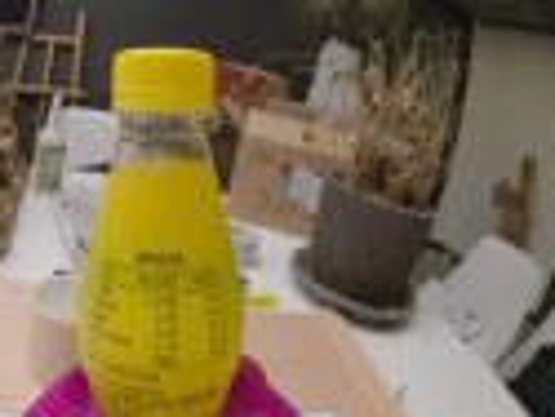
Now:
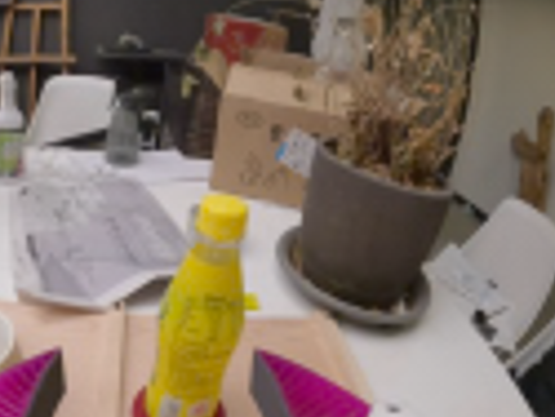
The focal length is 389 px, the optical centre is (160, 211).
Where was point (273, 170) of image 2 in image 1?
[281, 202]
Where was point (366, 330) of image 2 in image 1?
[366, 326]
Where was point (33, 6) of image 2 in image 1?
[48, 38]
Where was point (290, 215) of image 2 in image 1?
[295, 239]
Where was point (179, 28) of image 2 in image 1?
hidden
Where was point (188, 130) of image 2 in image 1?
hidden
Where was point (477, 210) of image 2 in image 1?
[456, 256]
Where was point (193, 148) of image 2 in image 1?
hidden
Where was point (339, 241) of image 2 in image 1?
[344, 252]
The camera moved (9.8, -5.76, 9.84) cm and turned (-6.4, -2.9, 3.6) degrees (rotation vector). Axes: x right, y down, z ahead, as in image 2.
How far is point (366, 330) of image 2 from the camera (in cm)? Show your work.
Same point in image 1: (366, 326)
Lens distortion: too large to triangulate
Depth by eye ≈ 47.0 cm
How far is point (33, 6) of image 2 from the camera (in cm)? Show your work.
Same point in image 1: (48, 38)
Lens distortion: too large to triangulate
Depth by eye ≈ 202.9 cm
